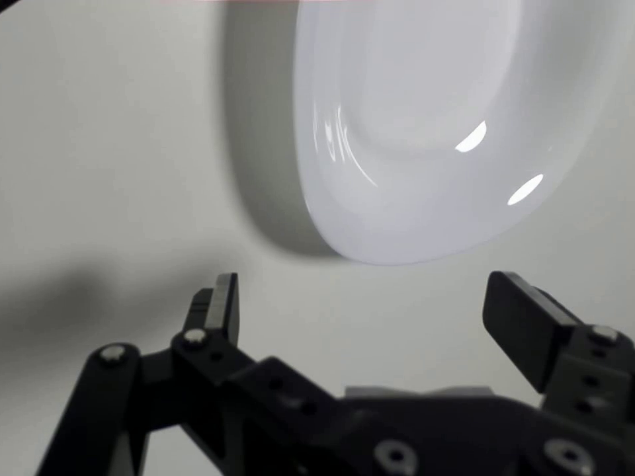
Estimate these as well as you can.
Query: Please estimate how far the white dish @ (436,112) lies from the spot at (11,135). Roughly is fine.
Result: approx 0.21 m
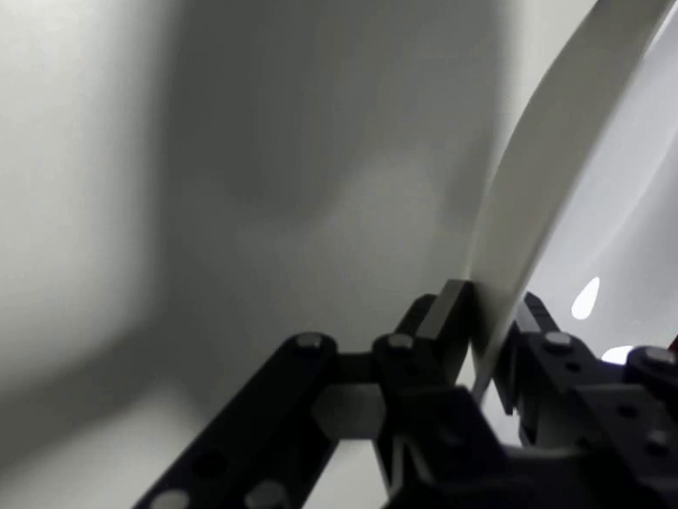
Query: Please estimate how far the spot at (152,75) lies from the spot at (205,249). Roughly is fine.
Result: approx 0.04 m
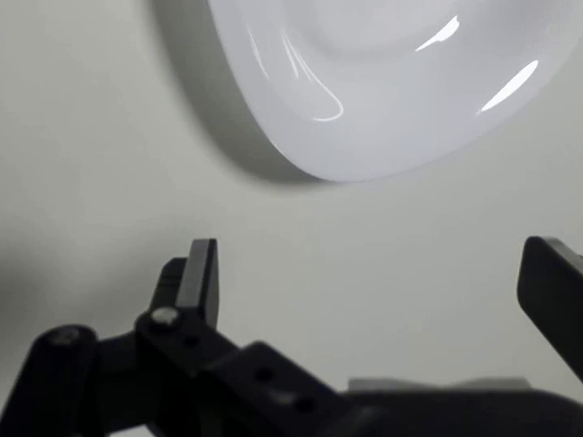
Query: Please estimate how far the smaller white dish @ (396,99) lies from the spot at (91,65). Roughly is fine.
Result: approx 0.15 m
